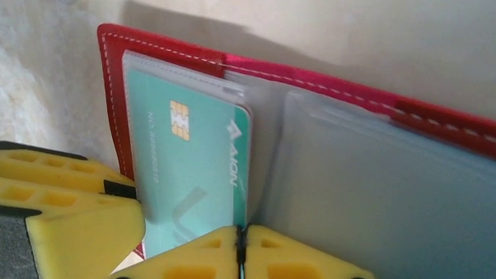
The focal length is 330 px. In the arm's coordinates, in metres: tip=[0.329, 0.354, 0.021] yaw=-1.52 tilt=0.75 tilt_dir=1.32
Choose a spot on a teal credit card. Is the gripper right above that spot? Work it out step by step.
Teal credit card: at (195, 158)
Where the gripper would land: (261, 229)
Gap right in the picture ≈ -0.014 m
Gap up in the picture ≈ 0.024 m
Picture right, in the arm's axes = (cos(yaw), sin(yaw)) = (cos(-1.52), sin(-1.52)) = (0.051, -0.999)
Picture up, in the arm's axes = (-sin(yaw), cos(yaw)) = (0.999, 0.051)
Move = gap right · picture right + gap up · picture up = -0.014 · (0.051, -0.999) + 0.024 · (0.999, 0.051) = (0.023, 0.015) m
New position = tip + move = (0.329, 0.354) + (0.023, 0.015) = (0.352, 0.369) m
Length of the move = √(0.023² + 0.015²) = 0.027 m
Lined up (within 0.02 m)? 0.027 ≥ 0.02, so no
